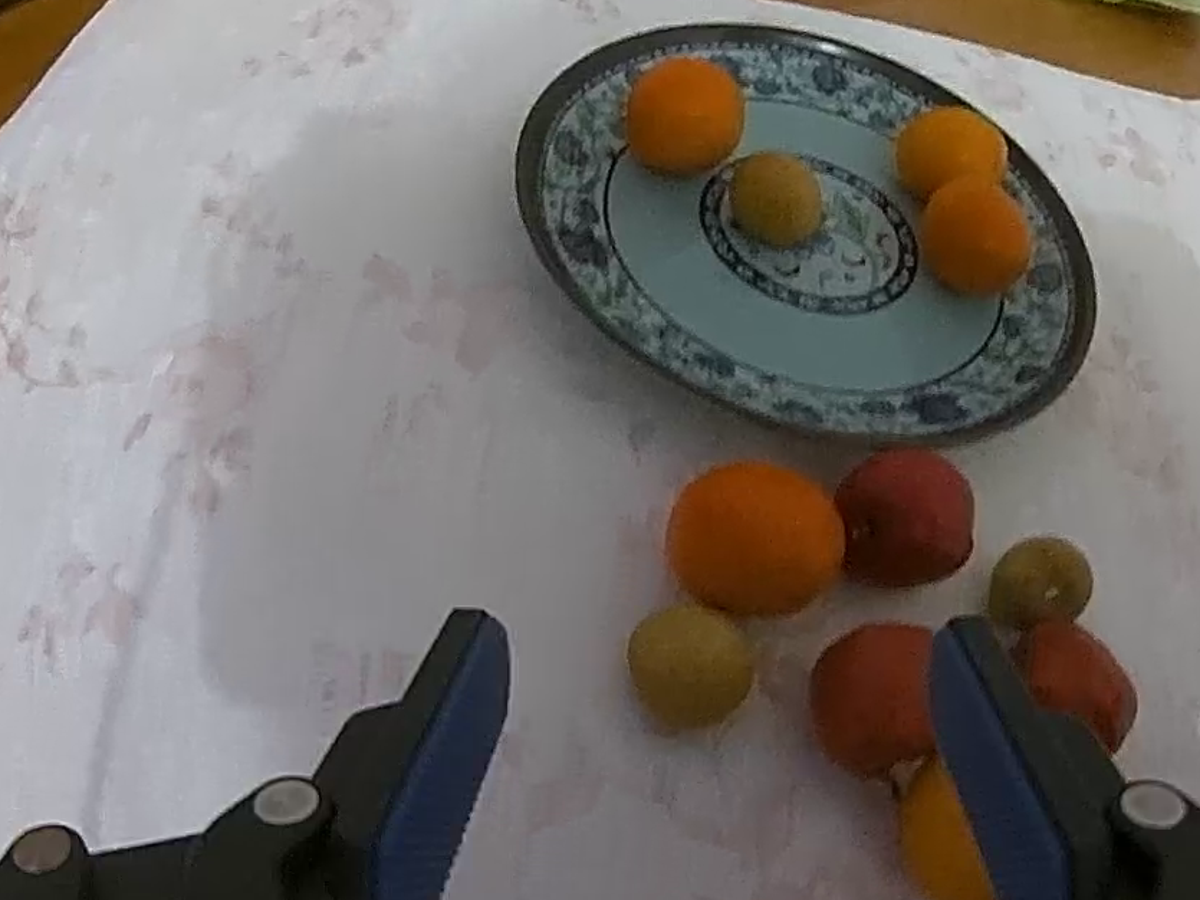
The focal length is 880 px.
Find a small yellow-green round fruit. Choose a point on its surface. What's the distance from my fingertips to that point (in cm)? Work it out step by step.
Where the fingertips would meet: at (711, 634), depth ≈ 13.1 cm
Small yellow-green round fruit: at (691, 664), depth ≈ 16.1 cm
Ahead = object depth - fingertip depth = 16.1 - 13.1 = 3.0 cm
Right of the fingertips ≈ -0.4 cm
Down from the fingertips ≈ 1.4 cm
Distance = √(ahead² + right² + down²) = √(3.0² + (-0.4)² + 1.4²) = 3.3 cm
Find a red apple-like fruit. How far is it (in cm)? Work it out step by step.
Position in the image: (906, 516)
Opposite edges: (897, 449), (918, 586)
Apparent size = √((918 - 897)² + (586 - 449)²) = 139 px
Physical size ≈ 3.0 cm
Distance from the camera = focal length × physical size / apparent size = 880 × 3.0 / 139 = 19.0 cm
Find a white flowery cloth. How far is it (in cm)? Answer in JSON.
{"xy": [32, 354], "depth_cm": 18.1}
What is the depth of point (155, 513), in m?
0.169
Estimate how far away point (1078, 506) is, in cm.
22.7
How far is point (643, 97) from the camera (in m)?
0.240
